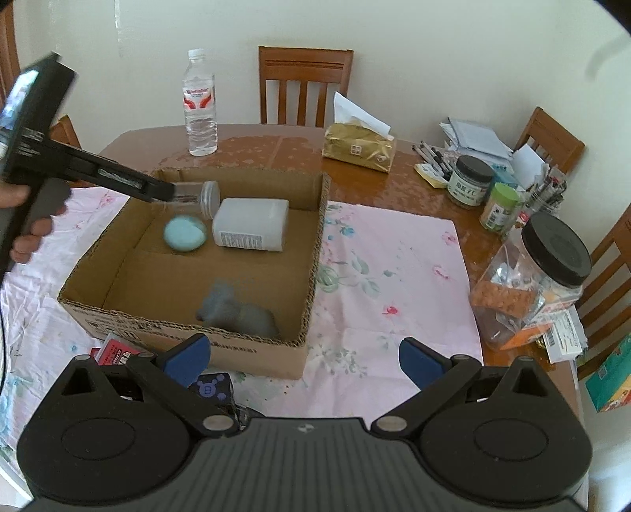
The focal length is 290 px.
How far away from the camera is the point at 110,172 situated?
0.590ft

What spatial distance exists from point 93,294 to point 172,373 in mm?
263

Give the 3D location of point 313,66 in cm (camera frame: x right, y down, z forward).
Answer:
(3.2, -83.4, 99.3)

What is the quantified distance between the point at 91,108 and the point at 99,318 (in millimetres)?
1716

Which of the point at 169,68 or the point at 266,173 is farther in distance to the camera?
the point at 169,68

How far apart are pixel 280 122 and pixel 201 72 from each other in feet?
2.697

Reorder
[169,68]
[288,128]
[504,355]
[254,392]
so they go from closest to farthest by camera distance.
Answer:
[254,392] → [504,355] → [288,128] → [169,68]

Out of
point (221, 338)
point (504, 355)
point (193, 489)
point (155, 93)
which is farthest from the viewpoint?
point (155, 93)

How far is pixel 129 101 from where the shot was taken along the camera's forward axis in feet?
3.801

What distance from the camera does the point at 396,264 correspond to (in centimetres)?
36.9

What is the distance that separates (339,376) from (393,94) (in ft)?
4.139

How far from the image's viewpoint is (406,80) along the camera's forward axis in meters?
1.035

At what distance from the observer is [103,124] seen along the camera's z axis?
49.24 inches

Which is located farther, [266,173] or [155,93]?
[155,93]

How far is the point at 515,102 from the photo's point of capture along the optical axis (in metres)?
0.958

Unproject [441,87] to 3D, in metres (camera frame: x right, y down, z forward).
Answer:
(0.609, -0.814, 1.021)

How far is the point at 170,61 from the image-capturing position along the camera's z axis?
101.2cm

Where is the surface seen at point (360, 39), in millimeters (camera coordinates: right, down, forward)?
(227, -951, 919)

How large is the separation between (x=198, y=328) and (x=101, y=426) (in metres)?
0.167

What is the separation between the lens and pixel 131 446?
4.2 cm

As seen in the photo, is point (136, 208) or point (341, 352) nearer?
point (341, 352)

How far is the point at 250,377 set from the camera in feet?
0.870

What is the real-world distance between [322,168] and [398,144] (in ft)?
0.765
